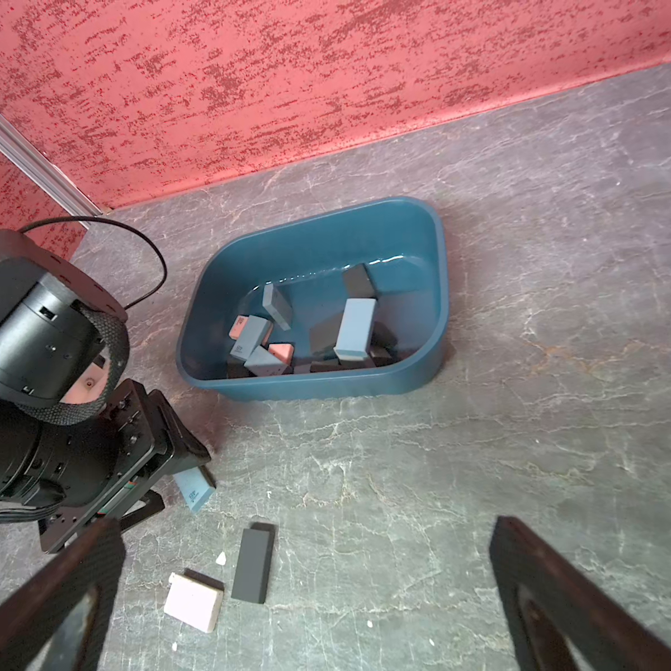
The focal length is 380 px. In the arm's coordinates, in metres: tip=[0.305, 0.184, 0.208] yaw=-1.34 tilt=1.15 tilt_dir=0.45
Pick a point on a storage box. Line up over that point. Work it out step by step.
Storage box: pixel (316, 386)
Going straight down, the gripper lands at: (438, 595)
Gap right in the picture ≈ -0.060 m
Gap up in the picture ≈ 0.126 m
Picture right, in the arm's axes = (cos(yaw), sin(yaw)) = (cos(-1.34), sin(-1.34)) = (0.229, -0.973)
Picture up, in the arm's axes = (-sin(yaw), cos(yaw)) = (0.973, 0.229)
Move = gap right * picture right + gap up * picture up = -0.060 * (0.229, -0.973) + 0.126 * (0.973, 0.229) = (0.109, 0.087) m
New position = tip + move = (0.305, 0.184) + (0.109, 0.087) = (0.414, 0.271) m
Length of the move = sqrt(0.109^2 + 0.087^2) = 0.139 m
Lined up to begin with (within 0.02 m)? 0.139 >= 0.02, so no
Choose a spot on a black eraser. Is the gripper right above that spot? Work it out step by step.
Black eraser: pixel (253, 563)
Going straight down, the gripper lands at: (438, 595)
Gap right in the picture ≈ -0.130 m
Gap up in the picture ≈ 0.019 m
Picture right, in the arm's axes = (cos(yaw), sin(yaw)) = (cos(-1.34), sin(-1.34)) = (0.229, -0.973)
Picture up, in the arm's axes = (-sin(yaw), cos(yaw)) = (0.973, 0.229)
Move = gap right * picture right + gap up * picture up = -0.130 * (0.229, -0.973) + 0.019 * (0.973, 0.229) = (-0.011, 0.131) m
New position = tip + move = (0.305, 0.184) + (-0.011, 0.131) = (0.294, 0.315) m
Length of the move = sqrt((-0.011)^2 + 0.131^2) = 0.131 m
Lined up (within 0.02 m)? 0.131 >= 0.02, so no
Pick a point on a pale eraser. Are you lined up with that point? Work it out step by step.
Pale eraser: pixel (193, 600)
Going straight down, the gripper lands at: (438, 595)
Gap right in the picture ≈ -0.180 m
Gap up in the picture ≈ -0.002 m
Picture right, in the arm's axes = (cos(yaw), sin(yaw)) = (cos(-1.34), sin(-1.34)) = (0.229, -0.973)
Picture up, in the arm's axes = (-sin(yaw), cos(yaw)) = (0.973, 0.229)
Move = gap right * picture right + gap up * picture up = -0.180 * (0.229, -0.973) + (-0.002) * (0.973, 0.229) = (-0.043, 0.175) m
New position = tip + move = (0.305, 0.184) + (-0.043, 0.175) = (0.262, 0.359) m
Length of the move = sqrt((-0.043)^2 + 0.175^2) = 0.180 m
Lined up (within 0.02 m)? 0.180 >= 0.02, so no
